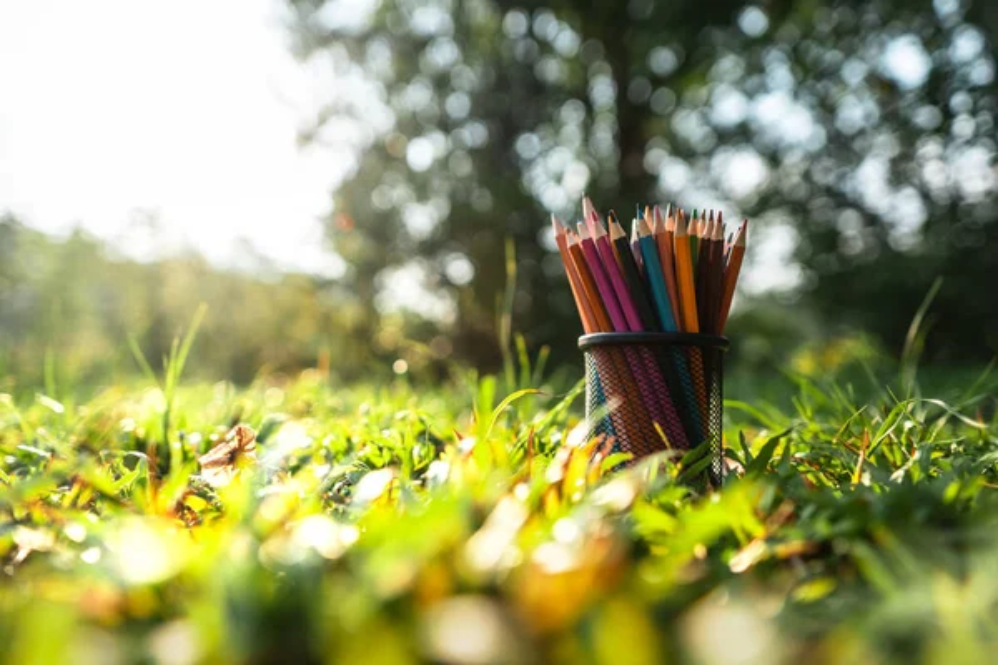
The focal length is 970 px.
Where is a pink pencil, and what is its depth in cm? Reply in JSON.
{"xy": [616, 278], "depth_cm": 56.0}
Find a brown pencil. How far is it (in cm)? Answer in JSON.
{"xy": [666, 261], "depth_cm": 55.8}
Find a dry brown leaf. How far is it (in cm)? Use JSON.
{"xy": [230, 456], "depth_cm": 57.4}
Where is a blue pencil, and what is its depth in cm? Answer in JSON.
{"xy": [656, 276], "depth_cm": 55.8}
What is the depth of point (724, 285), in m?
0.577
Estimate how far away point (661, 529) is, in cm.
42.2
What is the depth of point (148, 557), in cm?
35.6
